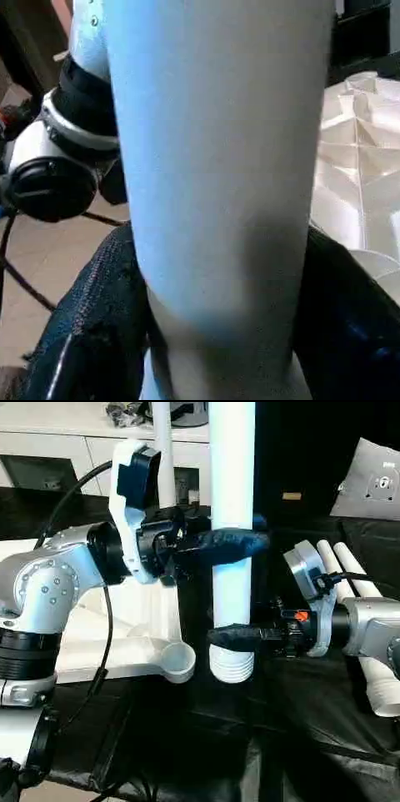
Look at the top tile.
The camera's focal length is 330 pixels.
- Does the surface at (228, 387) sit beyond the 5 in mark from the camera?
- nope
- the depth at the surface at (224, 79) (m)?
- About 0.05 m.
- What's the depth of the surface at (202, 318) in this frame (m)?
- Approximately 0.07 m.
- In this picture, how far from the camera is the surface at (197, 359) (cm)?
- It's roughly 7 cm from the lens.
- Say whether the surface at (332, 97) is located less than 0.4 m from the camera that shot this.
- nope
